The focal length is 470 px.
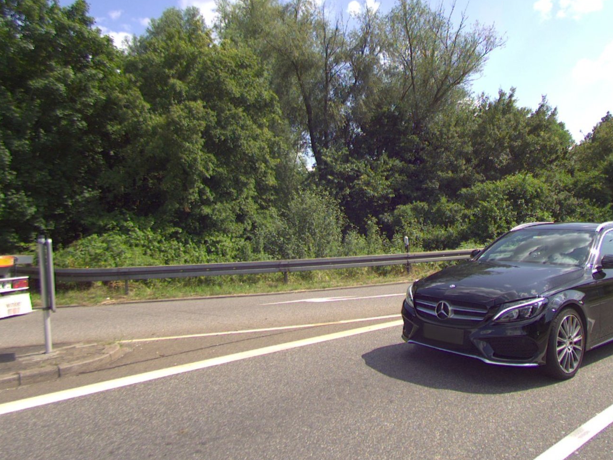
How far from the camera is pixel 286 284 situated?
1278 centimetres

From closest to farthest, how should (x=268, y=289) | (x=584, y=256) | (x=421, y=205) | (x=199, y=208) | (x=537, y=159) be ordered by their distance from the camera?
(x=584, y=256) → (x=268, y=289) → (x=199, y=208) → (x=421, y=205) → (x=537, y=159)

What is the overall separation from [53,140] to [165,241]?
5463 mm

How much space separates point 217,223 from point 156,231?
9.79 ft

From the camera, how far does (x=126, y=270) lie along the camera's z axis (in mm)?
12139

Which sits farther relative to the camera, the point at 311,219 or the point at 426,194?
the point at 426,194

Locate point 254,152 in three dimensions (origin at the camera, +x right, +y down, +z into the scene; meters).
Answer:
(-2.21, -3.22, 20.56)

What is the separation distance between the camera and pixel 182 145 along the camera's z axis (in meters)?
18.4

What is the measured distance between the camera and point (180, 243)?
1971 centimetres

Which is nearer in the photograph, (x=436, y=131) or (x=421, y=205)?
(x=421, y=205)

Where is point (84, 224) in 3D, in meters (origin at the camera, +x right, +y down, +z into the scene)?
(-8.15, -0.22, 18.21)

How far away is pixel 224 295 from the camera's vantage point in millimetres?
11941

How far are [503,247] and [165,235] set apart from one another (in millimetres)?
14993

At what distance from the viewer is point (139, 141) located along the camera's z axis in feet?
68.6

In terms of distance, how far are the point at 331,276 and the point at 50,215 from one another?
50.6 feet

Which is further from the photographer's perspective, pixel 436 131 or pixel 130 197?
pixel 436 131

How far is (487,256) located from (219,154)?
59.1ft

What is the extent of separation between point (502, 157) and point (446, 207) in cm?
691

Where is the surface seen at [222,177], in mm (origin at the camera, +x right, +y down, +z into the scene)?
(-3876, -2352, 22296)

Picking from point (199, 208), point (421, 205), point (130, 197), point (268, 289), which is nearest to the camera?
point (268, 289)

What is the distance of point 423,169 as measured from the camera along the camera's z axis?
98.2ft

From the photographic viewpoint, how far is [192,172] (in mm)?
18132

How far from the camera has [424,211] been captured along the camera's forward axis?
2522 centimetres
